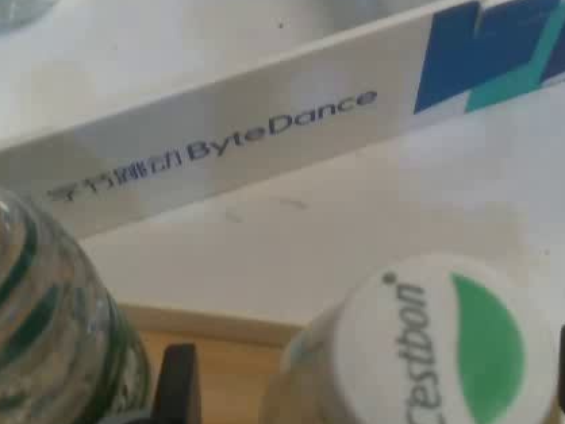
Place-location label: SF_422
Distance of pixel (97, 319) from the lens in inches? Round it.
It's roughly 8 inches from the lens.
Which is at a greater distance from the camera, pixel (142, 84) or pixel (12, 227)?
Pixel (142, 84) is farther.
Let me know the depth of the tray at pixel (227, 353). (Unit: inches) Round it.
Close to 12 inches.
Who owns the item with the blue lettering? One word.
Unknown
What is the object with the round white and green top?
It looks like a capped bottle.
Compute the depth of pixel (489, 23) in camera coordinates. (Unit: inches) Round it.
It's about 12 inches away.
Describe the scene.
A white tray-like object marked "ByteDance" with Chinese characters runs across the view, with blue and teal shapes at its right end. In front of it are a bottle with a white and green Cestbon cap and a clear, green-striped bottle on the left. A wood-coloured surface shows below, and dark gripper parts are at the bottom edge.
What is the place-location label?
The place-location label is SF_422.
